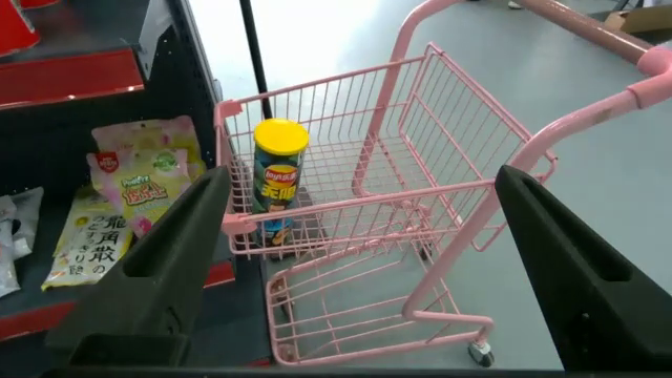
How much more distant from the viewpoint is the spot at <20, 147> than the chip can at <279, 172>?
0.26 metres
How far is the spot at <212, 23> from me, looking through this camera?
2.36 metres
Relative to the camera, is the spot at <32, 307> farther off than the spot at <488, 298>?
no
